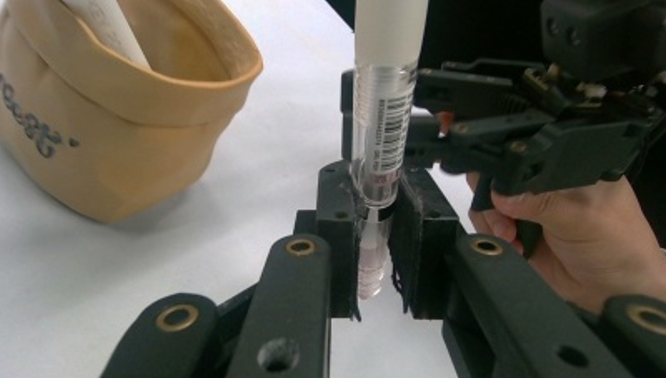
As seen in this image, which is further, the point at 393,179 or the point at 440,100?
the point at 440,100

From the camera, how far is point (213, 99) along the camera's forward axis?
0.114m

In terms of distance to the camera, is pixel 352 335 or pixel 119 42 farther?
pixel 352 335

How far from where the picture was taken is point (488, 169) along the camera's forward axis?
0.145 meters

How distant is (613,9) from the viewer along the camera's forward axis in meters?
0.141

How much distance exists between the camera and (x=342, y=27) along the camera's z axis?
477 millimetres

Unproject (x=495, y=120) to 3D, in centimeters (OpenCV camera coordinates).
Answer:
(6.9, -2.9, 15.3)

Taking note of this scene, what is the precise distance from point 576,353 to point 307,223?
0.057m

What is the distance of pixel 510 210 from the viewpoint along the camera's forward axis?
171mm

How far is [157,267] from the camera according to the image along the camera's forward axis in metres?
0.147

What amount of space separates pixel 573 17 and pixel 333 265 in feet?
0.513

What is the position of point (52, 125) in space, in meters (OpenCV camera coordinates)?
(-0.088, -0.020, 0.112)

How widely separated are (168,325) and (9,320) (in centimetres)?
9.4

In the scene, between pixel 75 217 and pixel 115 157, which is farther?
pixel 75 217

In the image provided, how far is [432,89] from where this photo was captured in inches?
7.76

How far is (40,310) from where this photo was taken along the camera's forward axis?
11.6 cm

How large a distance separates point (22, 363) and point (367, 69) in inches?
5.08

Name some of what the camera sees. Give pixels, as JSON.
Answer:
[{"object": "clear pen", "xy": [383, 137]}]
